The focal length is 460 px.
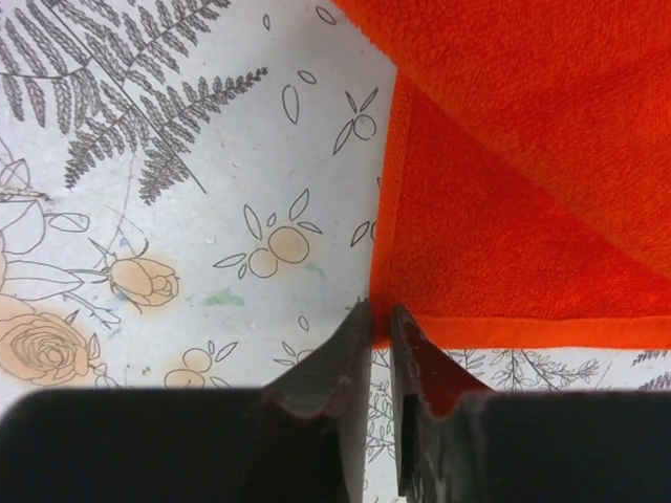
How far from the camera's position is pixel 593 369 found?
0.173m

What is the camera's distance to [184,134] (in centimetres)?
12.5

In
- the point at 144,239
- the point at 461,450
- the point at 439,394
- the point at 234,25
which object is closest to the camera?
the point at 461,450

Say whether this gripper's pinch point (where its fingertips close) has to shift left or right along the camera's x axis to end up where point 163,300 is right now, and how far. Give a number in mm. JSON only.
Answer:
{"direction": "left", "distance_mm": 67}

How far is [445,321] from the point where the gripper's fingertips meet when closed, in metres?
0.023

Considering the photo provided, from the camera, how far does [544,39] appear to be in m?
0.115

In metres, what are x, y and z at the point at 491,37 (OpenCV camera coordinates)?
(0.041, -0.056, 0.115)

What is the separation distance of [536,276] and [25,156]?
0.496ft

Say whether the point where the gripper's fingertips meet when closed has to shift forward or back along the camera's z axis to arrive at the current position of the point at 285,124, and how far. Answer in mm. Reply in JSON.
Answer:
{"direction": "back", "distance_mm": 23}

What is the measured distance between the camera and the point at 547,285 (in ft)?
0.485

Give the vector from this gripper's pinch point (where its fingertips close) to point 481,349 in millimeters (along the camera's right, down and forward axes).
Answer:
(39, 17, 15)

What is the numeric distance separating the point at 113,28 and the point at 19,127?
0.114ft

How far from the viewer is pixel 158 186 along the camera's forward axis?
130 millimetres

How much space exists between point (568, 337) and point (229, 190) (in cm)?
12.8

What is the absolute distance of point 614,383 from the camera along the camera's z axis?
0.582ft

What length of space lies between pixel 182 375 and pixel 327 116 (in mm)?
97

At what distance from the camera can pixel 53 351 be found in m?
0.148

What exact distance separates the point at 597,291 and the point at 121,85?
15.8 centimetres

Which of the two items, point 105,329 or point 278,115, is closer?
point 278,115

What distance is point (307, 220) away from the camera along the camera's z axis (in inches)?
5.41

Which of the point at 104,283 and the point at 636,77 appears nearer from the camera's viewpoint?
the point at 636,77

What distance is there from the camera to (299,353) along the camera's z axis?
0.513 feet

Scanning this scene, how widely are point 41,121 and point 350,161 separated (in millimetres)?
79

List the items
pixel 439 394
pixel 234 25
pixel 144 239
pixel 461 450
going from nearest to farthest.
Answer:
pixel 461 450
pixel 439 394
pixel 234 25
pixel 144 239

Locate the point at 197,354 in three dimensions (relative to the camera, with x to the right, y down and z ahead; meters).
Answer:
(-0.044, 0.034, 0.153)

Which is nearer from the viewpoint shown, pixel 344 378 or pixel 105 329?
pixel 344 378

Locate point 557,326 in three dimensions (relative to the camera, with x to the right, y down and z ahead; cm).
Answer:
(8.0, 2.7, 15.6)
